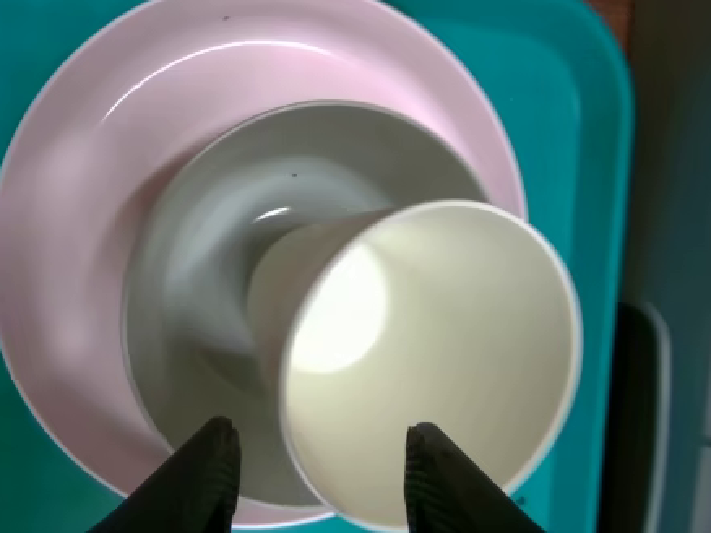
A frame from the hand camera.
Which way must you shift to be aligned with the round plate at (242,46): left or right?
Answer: left
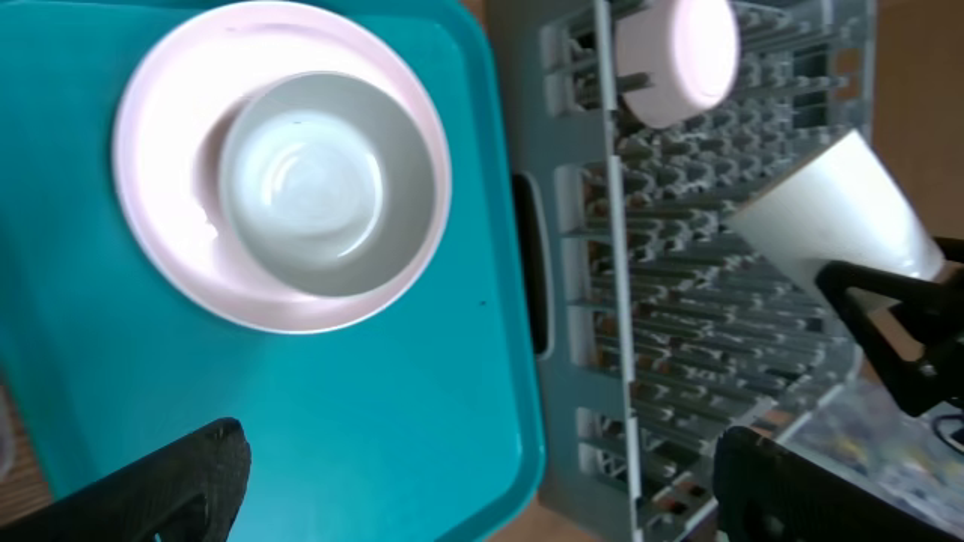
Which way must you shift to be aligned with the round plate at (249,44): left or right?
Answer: left
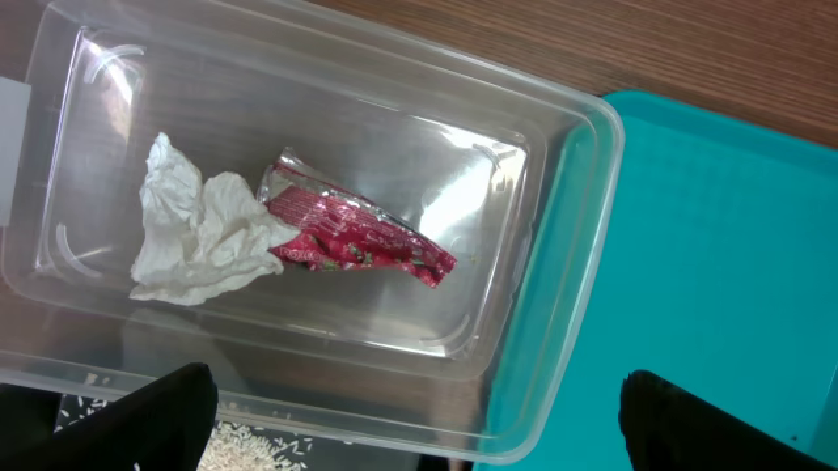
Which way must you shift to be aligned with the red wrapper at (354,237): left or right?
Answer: left
